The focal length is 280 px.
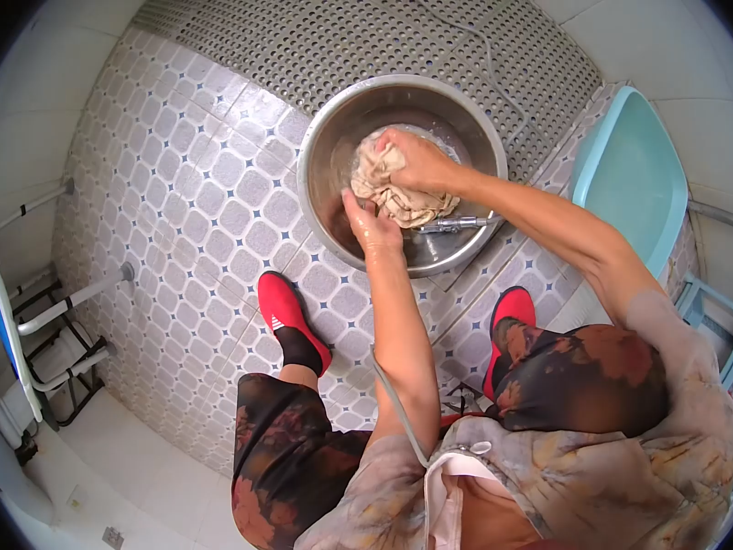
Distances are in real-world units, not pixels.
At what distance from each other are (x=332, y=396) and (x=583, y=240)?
0.65 meters

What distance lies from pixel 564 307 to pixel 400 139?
45.4cm

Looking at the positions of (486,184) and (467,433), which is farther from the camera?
(486,184)

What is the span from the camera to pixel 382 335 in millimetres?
369

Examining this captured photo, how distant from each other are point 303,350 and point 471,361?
33.5cm

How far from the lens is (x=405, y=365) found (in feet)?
1.13

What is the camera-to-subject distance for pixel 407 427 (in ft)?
0.82

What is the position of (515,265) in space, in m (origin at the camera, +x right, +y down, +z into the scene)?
(0.258, -0.018, 0.443)

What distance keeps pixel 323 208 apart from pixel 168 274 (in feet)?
1.44

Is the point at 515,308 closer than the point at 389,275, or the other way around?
the point at 389,275

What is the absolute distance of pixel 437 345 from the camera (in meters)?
0.50

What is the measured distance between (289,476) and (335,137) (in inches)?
18.17

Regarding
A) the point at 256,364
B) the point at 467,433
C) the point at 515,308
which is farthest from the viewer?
the point at 256,364

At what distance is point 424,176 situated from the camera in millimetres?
353

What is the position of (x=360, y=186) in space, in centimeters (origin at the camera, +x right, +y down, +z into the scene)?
(-1.0, -15.7, 48.3)

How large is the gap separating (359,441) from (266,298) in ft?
1.14

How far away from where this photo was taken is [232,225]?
0.54 m

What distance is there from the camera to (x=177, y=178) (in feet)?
1.61

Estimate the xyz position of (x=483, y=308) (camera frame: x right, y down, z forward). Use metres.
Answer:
(0.208, 0.058, 0.470)

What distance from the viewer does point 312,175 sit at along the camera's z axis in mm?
426

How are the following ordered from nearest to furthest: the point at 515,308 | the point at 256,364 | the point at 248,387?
1. the point at 248,387
2. the point at 515,308
3. the point at 256,364

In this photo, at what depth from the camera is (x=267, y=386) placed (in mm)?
346
